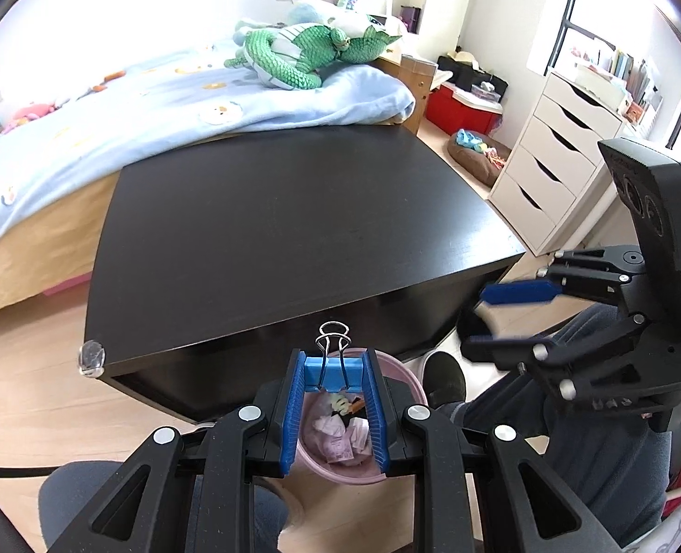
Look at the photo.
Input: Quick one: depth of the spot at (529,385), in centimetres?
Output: In camera coordinates, the spot at (529,385) has a depth of 26.2 cm.
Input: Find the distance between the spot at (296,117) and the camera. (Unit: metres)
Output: The camera sees the spot at (296,117) at a depth of 0.488 m.
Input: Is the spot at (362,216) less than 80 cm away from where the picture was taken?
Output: Yes
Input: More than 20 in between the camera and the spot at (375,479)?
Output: No
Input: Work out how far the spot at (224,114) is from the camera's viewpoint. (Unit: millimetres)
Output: Seen from the camera, the spot at (224,114) lies at a depth of 445 mm.
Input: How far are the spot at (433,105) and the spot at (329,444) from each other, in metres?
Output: The spot at (433,105) and the spot at (329,444) are 1.854 m apart.
